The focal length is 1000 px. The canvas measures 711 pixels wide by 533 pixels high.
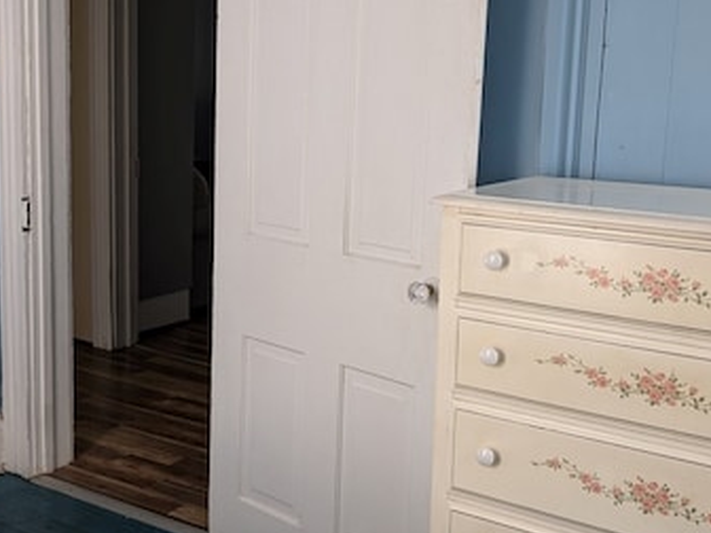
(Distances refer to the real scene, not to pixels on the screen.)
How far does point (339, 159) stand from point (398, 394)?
56cm

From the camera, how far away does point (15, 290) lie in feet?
10.4

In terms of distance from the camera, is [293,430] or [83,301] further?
[83,301]

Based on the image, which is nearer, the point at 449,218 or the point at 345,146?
the point at 449,218

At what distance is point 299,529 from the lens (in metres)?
2.58

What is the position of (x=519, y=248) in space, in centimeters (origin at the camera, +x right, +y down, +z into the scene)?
(28, -3, 176)

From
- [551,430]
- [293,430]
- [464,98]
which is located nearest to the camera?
[551,430]

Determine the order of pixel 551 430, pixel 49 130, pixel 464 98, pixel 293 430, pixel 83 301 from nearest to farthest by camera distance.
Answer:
pixel 551 430 → pixel 464 98 → pixel 293 430 → pixel 49 130 → pixel 83 301

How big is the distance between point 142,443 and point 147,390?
0.60 meters

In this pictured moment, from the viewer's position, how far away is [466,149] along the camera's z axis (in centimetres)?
211

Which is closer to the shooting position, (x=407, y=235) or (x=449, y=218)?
(x=449, y=218)

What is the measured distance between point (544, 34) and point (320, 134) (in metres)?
0.56

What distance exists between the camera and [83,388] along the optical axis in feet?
13.8

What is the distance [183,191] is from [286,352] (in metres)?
2.90

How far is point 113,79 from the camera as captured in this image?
179 inches

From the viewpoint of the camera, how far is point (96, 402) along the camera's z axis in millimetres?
4026

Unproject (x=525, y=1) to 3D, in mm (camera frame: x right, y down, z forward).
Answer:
(374, -585, 2206)

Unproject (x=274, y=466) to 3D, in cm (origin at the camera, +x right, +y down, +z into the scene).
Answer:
(-21, 52, 261)

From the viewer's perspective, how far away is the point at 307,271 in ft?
8.02

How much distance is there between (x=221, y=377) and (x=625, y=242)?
4.42 feet

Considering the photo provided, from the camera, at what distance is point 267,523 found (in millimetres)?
2658

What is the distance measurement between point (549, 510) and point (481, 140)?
0.88m

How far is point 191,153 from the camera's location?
209 inches
